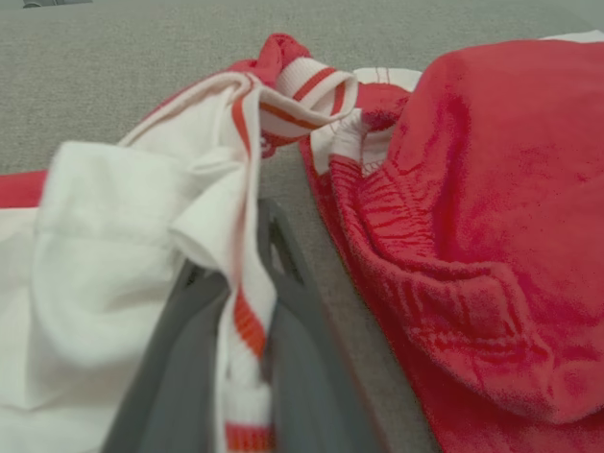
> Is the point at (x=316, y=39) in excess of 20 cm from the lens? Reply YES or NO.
YES
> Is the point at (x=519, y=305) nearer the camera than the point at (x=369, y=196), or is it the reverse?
point at (x=519, y=305)
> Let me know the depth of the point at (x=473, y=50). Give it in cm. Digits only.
19.3
